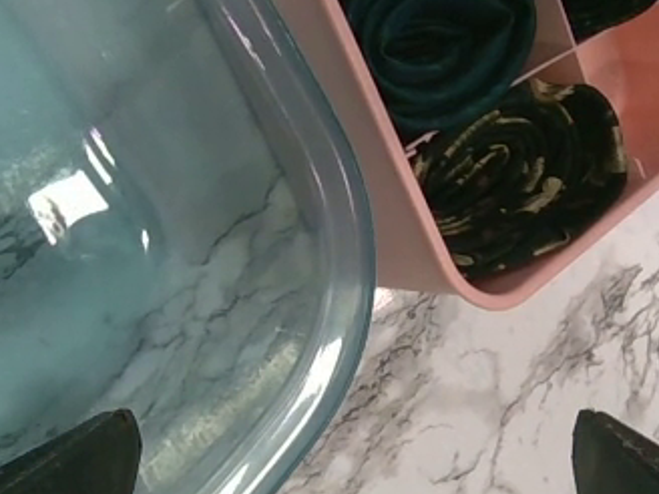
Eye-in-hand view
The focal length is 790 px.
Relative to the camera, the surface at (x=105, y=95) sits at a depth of 0.287 metres.
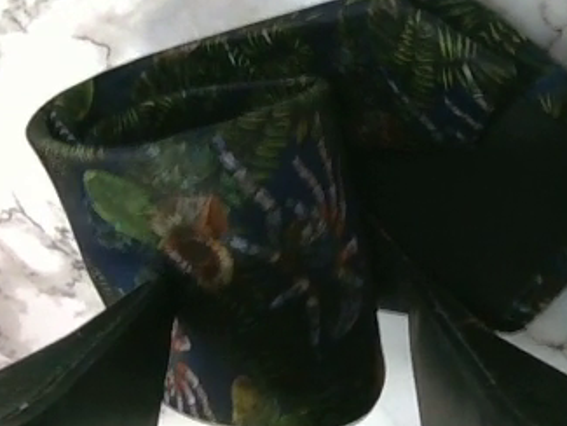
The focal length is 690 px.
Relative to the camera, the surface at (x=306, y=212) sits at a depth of 0.131 metres.
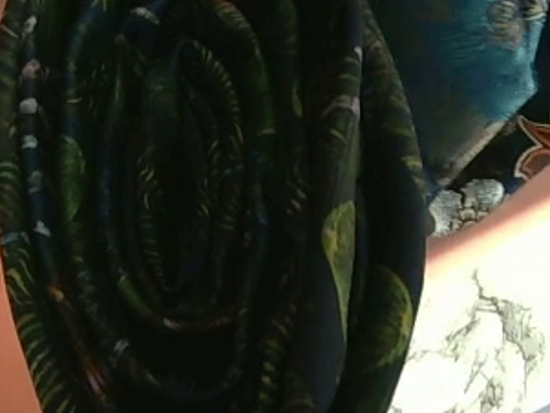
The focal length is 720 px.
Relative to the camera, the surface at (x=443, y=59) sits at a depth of 0.104 metres.
